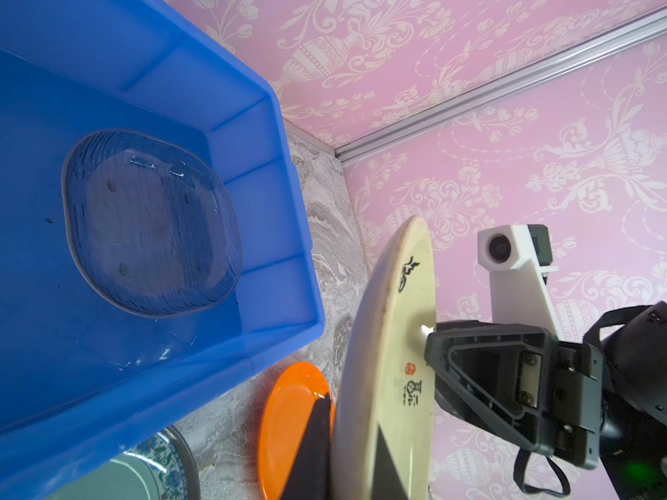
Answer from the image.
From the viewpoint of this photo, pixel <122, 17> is 19.3 cm away.
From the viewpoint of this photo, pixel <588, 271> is 57.4 cm away.
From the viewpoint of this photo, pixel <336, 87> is 50.4 cm away.
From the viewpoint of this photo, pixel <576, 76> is 56.5 cm away.
